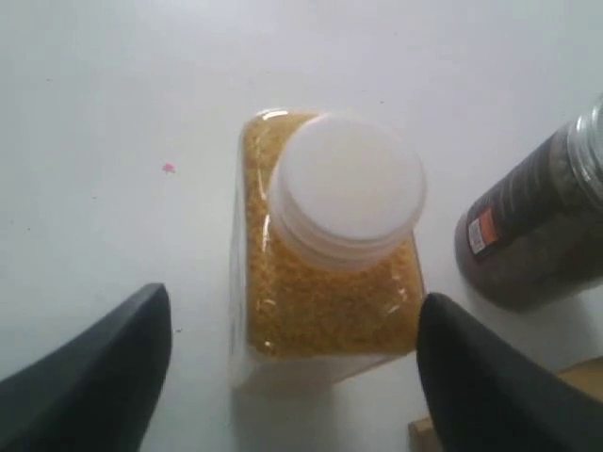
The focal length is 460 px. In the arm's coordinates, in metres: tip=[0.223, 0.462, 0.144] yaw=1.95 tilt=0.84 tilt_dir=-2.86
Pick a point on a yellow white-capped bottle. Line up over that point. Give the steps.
Yellow white-capped bottle: pixel (326, 282)
Going straight down, the gripper lands at: (297, 329)
Error right in the image ~ 0.007 m
Error up in the image ~ 0.012 m
Image right, in the arm's axes = (cos(yaw), sin(yaw)) = (cos(1.95), sin(1.95)) = (-0.370, 0.929)
Image up, in the arm's axes = (-sin(yaw), cos(yaw)) = (-0.929, -0.370)
Move = error right * image right + error up * image up = 0.007 * (-0.370, 0.929) + 0.012 * (-0.929, -0.370) = (-0.014, 0.002) m
Goal = tip + move = (0.223, 0.462) + (-0.014, 0.002) = (0.209, 0.464) m
Distance to move = sqrt((-0.014)**2 + 0.002**2) = 0.014 m
Already lined up (within 0.02 m)? 0.014 < 0.02, so yes
